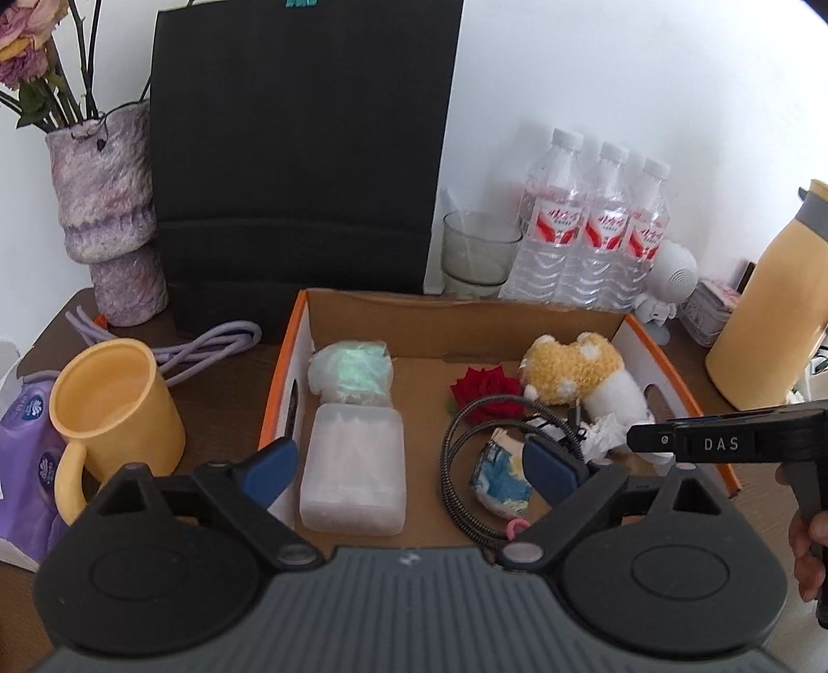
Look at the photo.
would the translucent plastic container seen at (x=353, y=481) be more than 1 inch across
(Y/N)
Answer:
Y
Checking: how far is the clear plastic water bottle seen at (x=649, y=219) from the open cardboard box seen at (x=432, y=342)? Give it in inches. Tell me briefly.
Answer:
Roughly 11.8 inches.
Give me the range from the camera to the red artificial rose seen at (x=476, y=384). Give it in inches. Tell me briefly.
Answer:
Somewhere near 12.7 inches.
